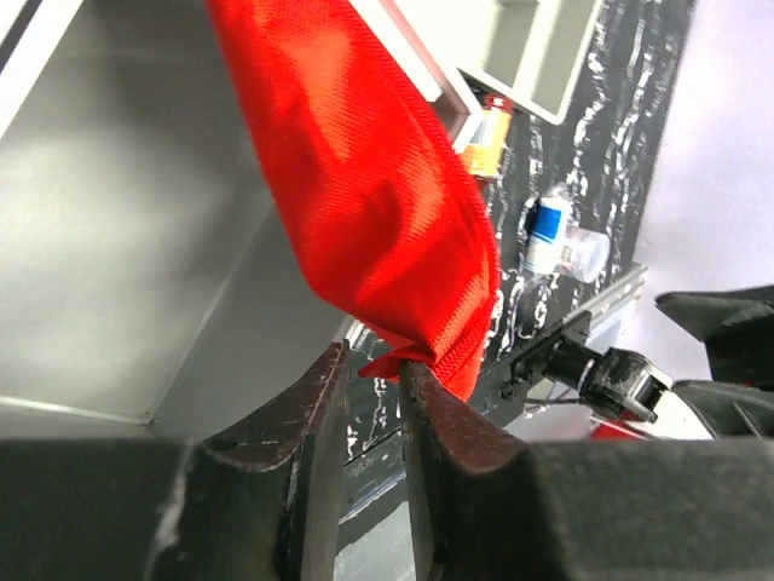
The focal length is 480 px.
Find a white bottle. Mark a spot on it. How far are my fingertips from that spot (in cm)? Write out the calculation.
Where the fingertips would meet: pixel (372, 354), depth ≈ 14.9 cm
White bottle: pixel (554, 208), depth ≈ 50.7 cm
Ahead = object depth - fingertip depth = 50.7 - 14.9 = 35.8 cm
Right of the fingertips ≈ 19.1 cm
Down from the fingertips ≈ -11.0 cm
Distance = √(ahead² + right² + down²) = √(35.8² + 19.1² + (-11.0)²) = 42.0 cm
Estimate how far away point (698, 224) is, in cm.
73.7
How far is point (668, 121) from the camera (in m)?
0.686
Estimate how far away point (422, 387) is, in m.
0.104
